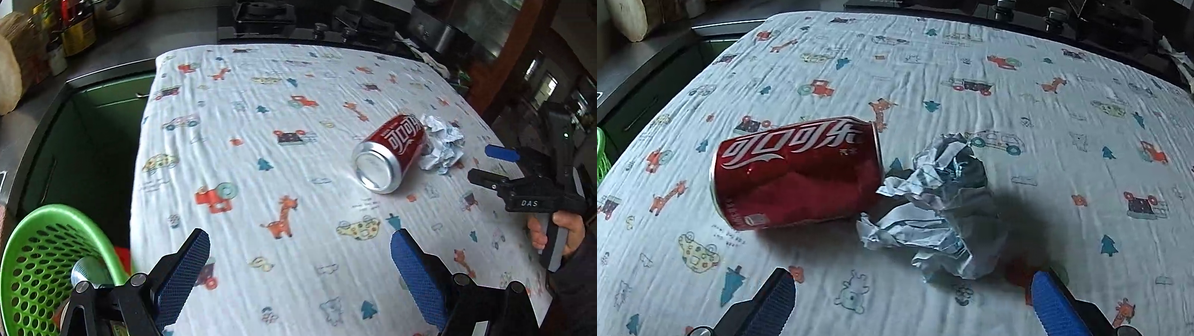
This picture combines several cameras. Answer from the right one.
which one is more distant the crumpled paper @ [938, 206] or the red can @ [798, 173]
the red can
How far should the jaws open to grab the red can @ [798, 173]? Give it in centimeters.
about 6.2 centimeters
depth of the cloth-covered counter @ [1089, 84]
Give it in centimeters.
about 34.3 centimeters
